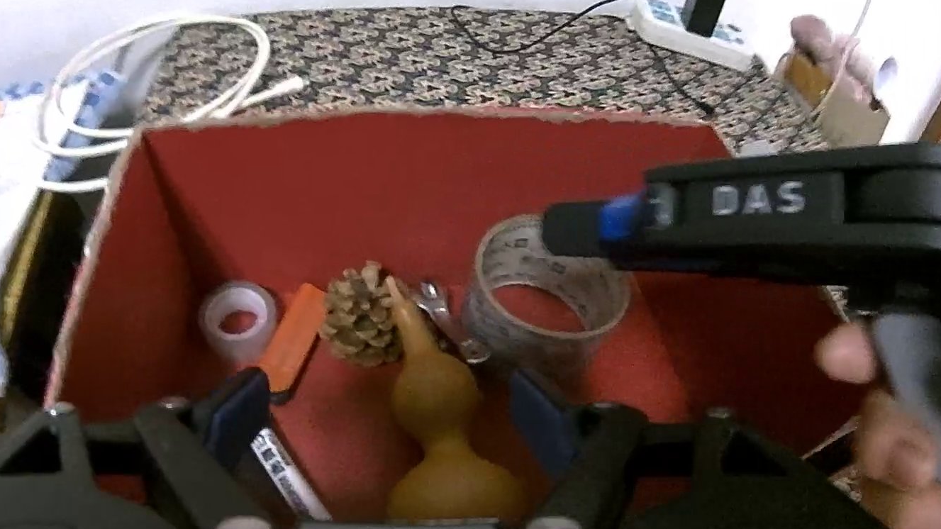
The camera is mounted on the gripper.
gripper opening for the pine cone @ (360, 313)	3.6 cm
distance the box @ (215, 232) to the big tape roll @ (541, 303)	19.2 cm
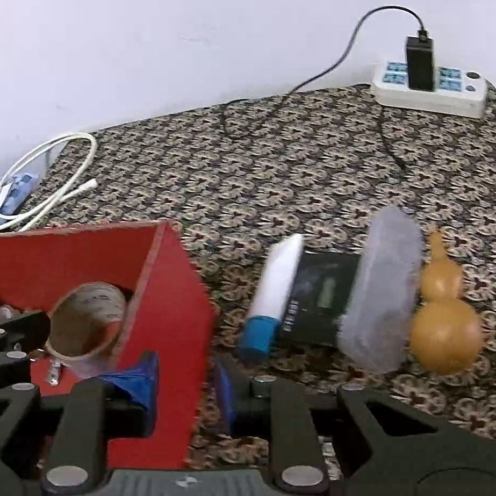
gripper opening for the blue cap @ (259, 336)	2.6 cm
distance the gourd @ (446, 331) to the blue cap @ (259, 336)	14.4 cm
